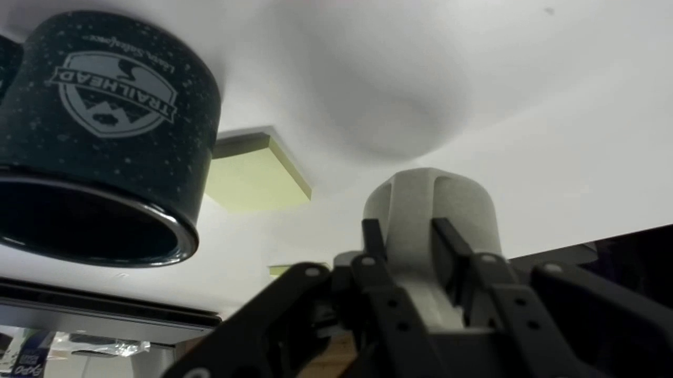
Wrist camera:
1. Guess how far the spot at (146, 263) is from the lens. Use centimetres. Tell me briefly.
20.7 cm, roughly.
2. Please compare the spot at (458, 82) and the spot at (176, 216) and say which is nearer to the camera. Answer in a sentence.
The spot at (176, 216) is closer.
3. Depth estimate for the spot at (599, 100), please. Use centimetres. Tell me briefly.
Roughly 22.4 cm from the viewpoint.
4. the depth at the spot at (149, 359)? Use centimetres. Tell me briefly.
149.1 cm, roughly.
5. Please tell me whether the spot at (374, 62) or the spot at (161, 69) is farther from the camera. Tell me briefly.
the spot at (374, 62)
